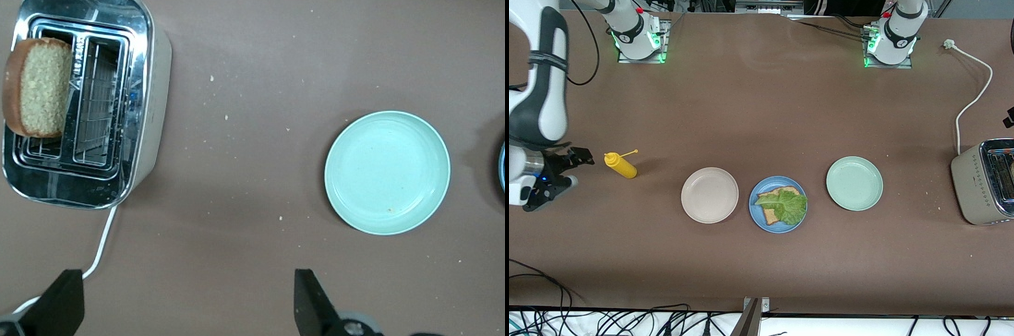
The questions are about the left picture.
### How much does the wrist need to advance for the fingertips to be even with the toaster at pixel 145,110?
The toaster at pixel 145,110 is 24.2 centimetres ahead.

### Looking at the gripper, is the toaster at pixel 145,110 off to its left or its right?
The answer is left.

